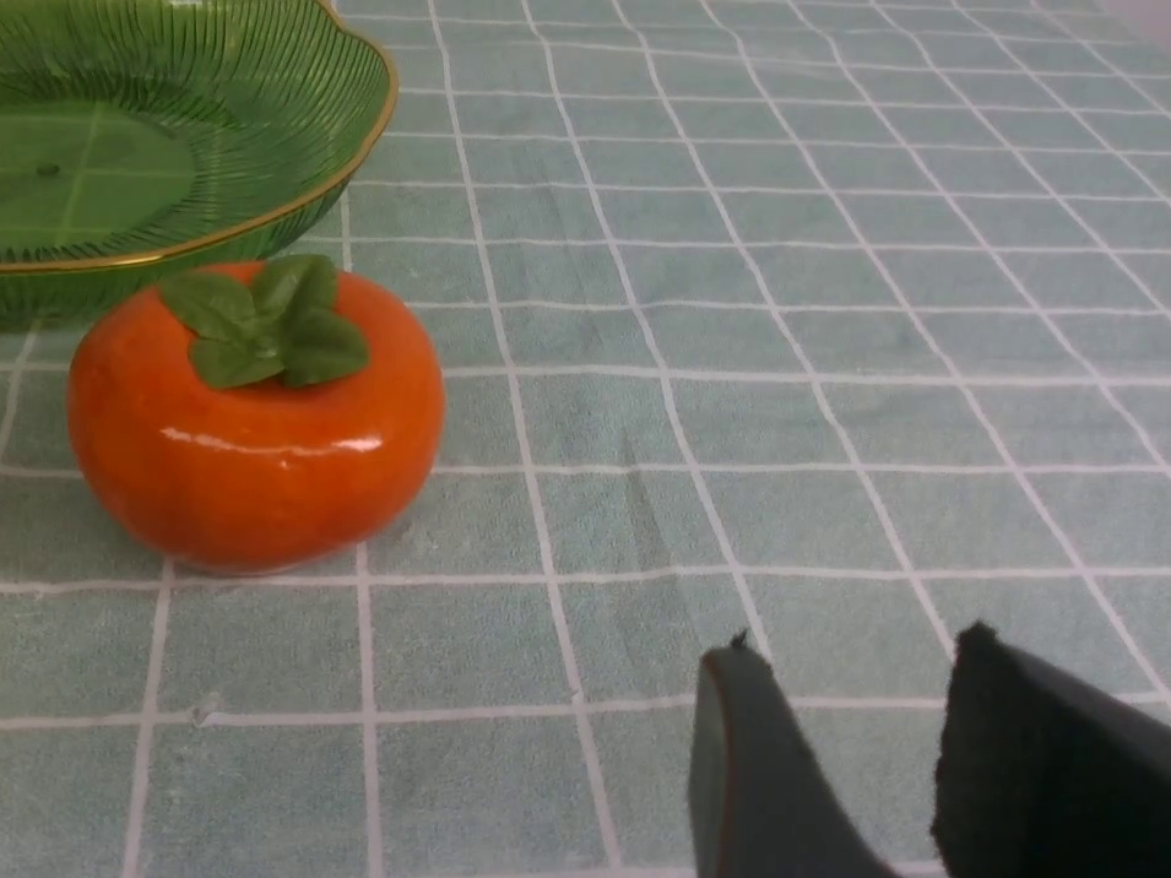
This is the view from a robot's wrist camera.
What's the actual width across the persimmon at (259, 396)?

8.6 cm

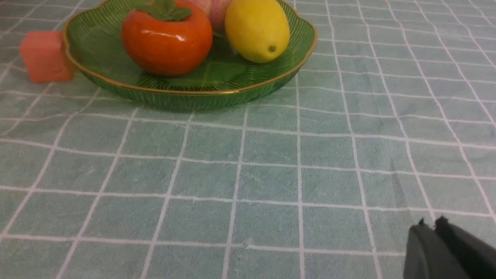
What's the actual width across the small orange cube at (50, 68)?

3.9 cm

